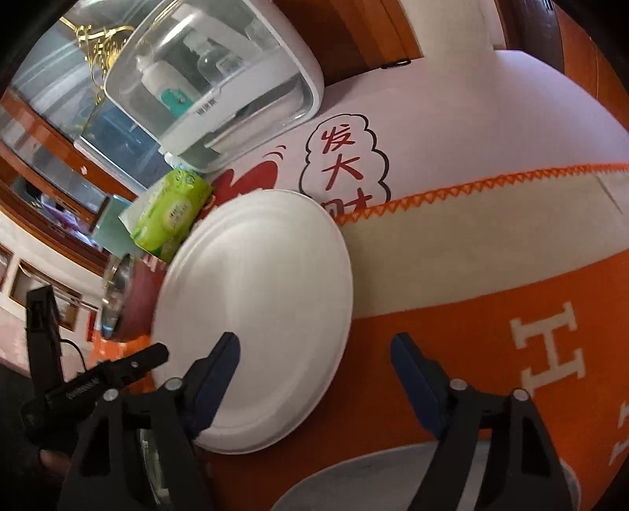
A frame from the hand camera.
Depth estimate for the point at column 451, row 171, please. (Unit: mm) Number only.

150

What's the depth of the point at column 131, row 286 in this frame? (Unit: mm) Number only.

210

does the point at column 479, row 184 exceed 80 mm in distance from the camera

Yes.

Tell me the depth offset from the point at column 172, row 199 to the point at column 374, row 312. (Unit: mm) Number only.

-138

